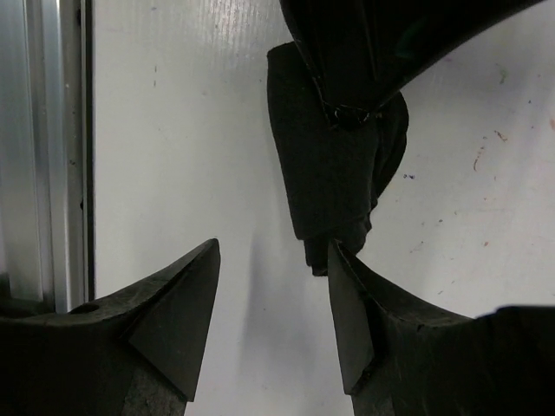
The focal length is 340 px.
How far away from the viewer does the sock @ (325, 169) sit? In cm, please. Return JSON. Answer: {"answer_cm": 15.8}
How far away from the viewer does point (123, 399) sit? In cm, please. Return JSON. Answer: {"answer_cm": 6.8}
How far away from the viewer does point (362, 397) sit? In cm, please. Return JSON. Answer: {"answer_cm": 8.3}
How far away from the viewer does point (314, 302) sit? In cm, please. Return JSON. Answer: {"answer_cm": 21.6}
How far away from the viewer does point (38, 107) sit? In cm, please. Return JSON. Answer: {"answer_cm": 18.8}
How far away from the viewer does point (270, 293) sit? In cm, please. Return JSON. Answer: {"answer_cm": 21.5}
